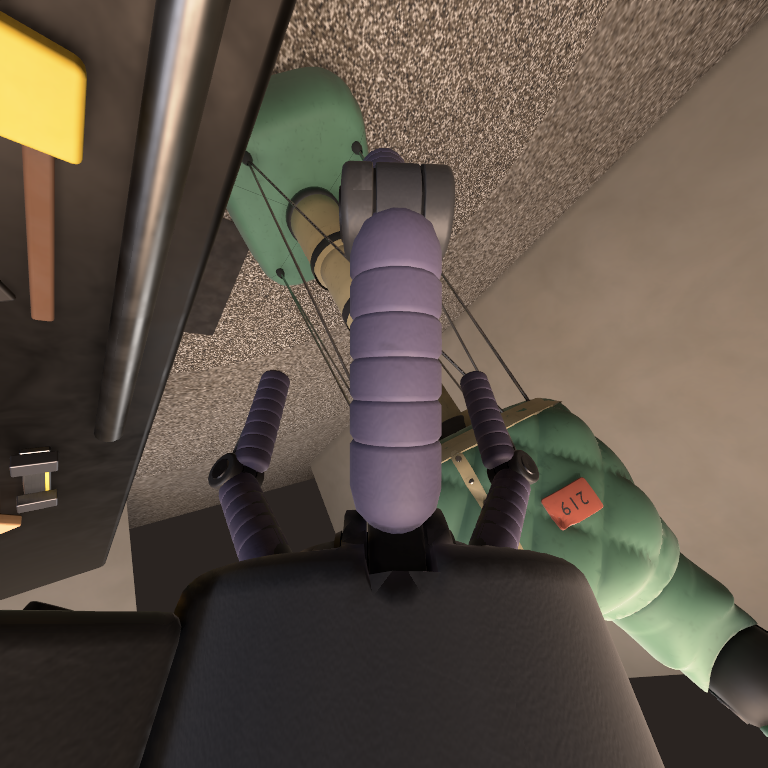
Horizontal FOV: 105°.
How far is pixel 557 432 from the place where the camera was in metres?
0.41

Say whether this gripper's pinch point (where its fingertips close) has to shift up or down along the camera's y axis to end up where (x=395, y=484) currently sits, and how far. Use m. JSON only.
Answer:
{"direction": "down", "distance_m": 0.036}

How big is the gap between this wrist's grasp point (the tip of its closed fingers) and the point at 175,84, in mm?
210

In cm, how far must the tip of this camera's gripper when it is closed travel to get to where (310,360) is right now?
180.6

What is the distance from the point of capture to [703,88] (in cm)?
142.2

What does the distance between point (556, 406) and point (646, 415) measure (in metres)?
1.56

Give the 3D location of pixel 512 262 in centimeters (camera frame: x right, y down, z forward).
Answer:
(87.4, -82.6, 200.0)

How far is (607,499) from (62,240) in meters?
0.62

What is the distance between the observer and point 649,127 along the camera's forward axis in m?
1.54

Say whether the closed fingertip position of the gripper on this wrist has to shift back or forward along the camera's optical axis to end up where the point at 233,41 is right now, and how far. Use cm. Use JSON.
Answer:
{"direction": "forward", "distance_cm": 6.4}

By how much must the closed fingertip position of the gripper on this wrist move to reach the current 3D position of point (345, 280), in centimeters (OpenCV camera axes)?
(-9.0, -22.7, 57.9)

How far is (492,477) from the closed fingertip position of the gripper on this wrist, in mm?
79

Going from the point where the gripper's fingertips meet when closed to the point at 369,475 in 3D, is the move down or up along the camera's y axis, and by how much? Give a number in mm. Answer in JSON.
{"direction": "down", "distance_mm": 35}

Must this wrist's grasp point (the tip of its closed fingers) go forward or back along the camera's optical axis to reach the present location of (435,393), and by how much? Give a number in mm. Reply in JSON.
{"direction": "back", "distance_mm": 88}

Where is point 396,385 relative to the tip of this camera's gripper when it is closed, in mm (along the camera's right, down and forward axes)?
(4, 23, -91)

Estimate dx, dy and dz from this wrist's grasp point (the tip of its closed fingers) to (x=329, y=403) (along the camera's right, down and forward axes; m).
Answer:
(-0.460, 0.188, 2.369)

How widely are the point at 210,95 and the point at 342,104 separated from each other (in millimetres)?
721

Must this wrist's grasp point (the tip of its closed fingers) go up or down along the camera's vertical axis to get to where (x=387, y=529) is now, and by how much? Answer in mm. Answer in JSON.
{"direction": "down", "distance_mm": 43}

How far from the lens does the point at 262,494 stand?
10.6 centimetres

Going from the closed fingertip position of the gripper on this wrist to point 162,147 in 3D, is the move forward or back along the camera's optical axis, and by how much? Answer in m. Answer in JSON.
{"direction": "forward", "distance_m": 0.071}
